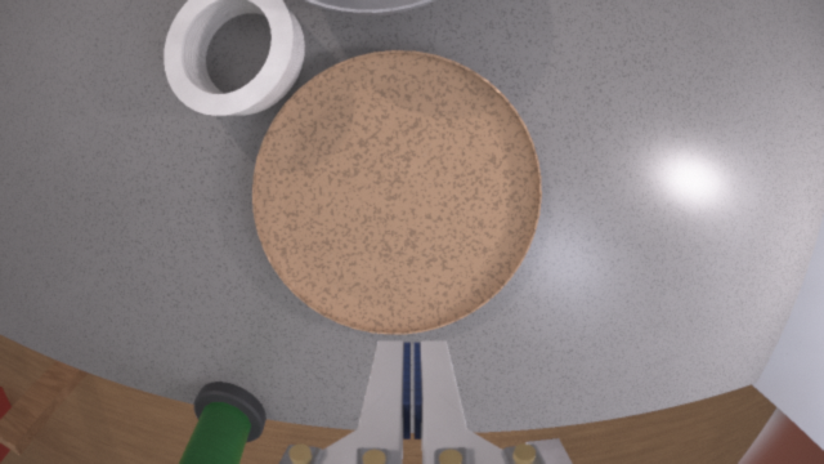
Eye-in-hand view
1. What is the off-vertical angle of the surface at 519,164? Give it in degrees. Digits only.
72
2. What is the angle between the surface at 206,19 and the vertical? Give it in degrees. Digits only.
0
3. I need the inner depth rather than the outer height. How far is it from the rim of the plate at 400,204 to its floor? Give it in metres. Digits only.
0.013
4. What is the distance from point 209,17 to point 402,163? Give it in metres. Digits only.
0.207
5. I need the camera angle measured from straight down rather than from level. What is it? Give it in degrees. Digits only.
18
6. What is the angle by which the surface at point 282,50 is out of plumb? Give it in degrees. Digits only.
89
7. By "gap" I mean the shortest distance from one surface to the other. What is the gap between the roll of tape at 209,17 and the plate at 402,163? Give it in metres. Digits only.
0.009
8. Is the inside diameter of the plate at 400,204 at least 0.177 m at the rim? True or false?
True.
